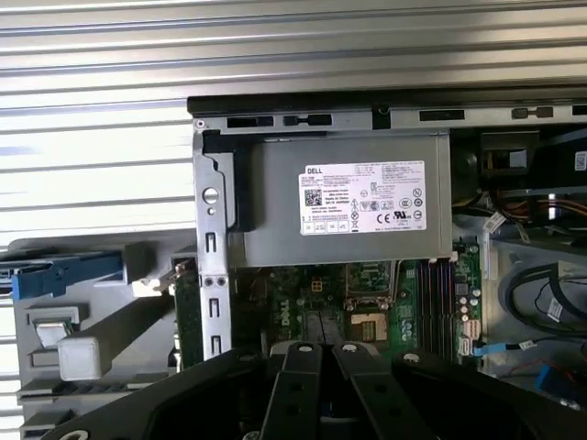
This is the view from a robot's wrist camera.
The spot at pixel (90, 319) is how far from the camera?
Its depth is about 37.3 cm.
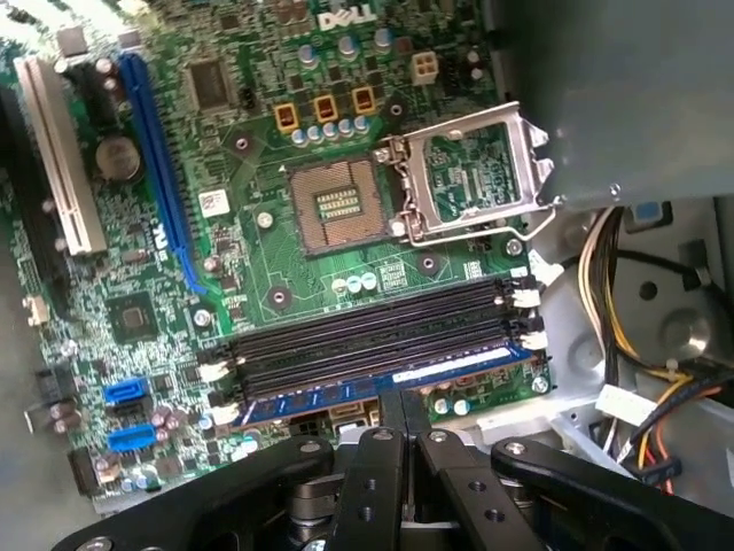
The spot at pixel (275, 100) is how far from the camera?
Its depth is about 21.4 cm.
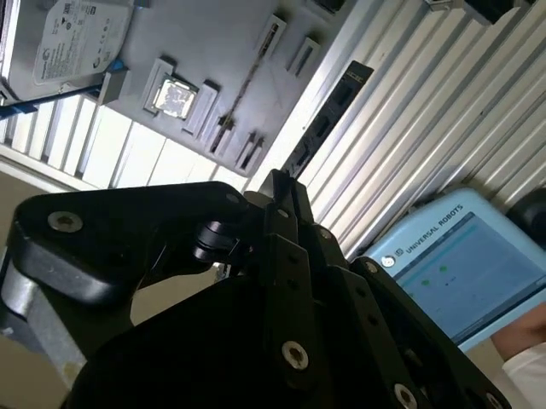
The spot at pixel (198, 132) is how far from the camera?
Its depth is about 34.9 cm.
